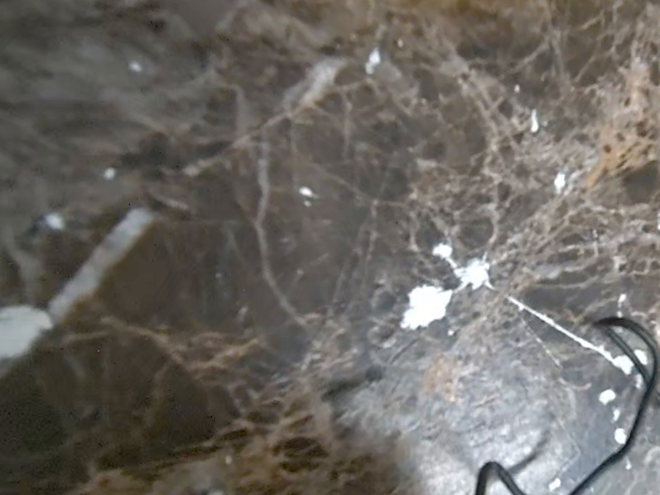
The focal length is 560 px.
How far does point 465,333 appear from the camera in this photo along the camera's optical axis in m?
0.110

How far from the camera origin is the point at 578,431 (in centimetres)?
11.7

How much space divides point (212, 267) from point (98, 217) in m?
0.017

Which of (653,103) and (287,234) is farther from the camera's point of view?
(653,103)

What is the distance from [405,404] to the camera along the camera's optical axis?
0.107m

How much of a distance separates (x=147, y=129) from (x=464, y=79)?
0.057 meters

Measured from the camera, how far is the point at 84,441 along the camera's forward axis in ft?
0.314

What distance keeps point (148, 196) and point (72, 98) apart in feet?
0.052

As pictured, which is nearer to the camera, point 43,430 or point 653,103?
point 43,430

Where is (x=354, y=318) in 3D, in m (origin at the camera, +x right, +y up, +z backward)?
(0.005, -0.012, -0.105)

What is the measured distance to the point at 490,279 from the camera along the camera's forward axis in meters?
0.112

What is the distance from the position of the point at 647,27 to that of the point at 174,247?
0.114 metres

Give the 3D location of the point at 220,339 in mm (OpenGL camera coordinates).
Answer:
(-16, -14, -100)

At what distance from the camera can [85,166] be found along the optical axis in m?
0.096

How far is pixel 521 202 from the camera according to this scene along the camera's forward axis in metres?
0.113

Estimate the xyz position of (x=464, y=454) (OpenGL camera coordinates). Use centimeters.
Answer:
(2.8, -4.0, -11.0)

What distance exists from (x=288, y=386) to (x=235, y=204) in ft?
0.099

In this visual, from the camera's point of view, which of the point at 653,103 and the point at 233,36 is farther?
the point at 653,103

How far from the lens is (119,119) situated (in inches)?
3.82

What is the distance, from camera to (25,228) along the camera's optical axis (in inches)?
3.72

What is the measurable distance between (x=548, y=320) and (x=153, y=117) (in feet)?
0.270
